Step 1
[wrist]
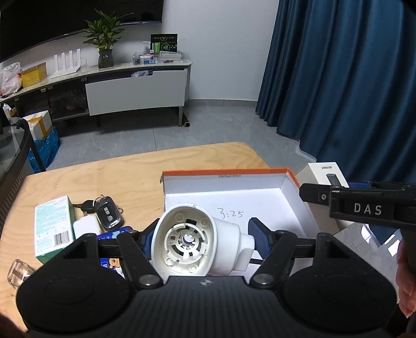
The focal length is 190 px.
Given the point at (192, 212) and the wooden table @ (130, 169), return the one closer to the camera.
point at (192, 212)
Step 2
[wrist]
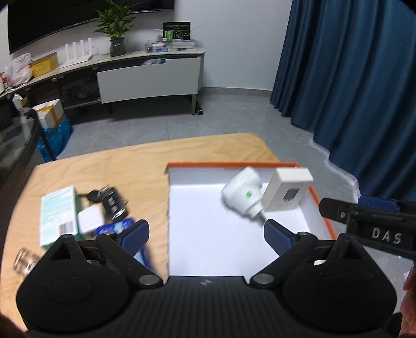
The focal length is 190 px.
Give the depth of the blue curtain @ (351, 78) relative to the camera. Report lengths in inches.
31
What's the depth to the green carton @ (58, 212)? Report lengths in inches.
9
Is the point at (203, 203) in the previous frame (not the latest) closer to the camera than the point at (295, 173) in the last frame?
No
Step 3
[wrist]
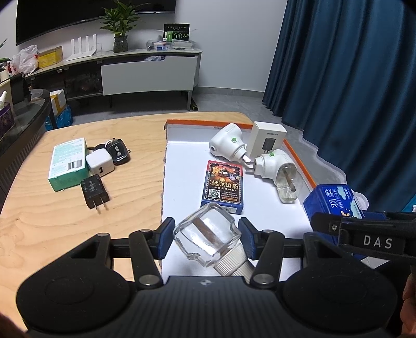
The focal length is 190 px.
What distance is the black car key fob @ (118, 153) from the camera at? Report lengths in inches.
13
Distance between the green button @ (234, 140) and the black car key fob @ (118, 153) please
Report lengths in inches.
8
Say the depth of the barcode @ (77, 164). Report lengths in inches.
10
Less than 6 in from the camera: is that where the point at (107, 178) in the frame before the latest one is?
No
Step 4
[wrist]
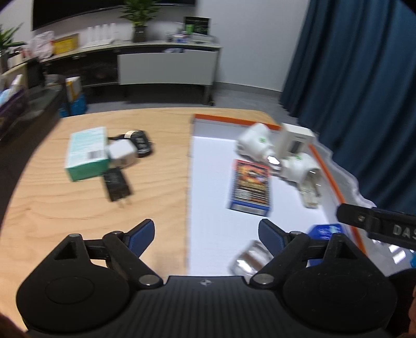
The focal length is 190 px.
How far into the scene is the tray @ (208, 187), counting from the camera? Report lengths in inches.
11
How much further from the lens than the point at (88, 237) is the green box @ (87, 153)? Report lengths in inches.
2
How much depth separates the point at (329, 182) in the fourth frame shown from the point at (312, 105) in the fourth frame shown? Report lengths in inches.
38
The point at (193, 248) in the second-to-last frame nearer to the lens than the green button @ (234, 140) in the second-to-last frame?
Yes
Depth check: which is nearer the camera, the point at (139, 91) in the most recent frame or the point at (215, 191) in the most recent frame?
point at (215, 191) in the most recent frame
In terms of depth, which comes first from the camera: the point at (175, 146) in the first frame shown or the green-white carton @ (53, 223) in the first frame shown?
green-white carton @ (53, 223) in the first frame shown
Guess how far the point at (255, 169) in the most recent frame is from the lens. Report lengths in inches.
12
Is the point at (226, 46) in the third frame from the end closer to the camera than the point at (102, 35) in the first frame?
No
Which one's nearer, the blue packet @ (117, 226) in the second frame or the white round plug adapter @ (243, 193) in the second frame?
blue packet
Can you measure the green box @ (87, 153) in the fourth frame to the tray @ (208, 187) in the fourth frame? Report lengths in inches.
8
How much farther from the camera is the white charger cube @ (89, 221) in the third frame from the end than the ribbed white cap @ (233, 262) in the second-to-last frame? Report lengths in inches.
5
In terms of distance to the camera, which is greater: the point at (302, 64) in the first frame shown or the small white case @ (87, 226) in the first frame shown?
point at (302, 64) in the first frame shown
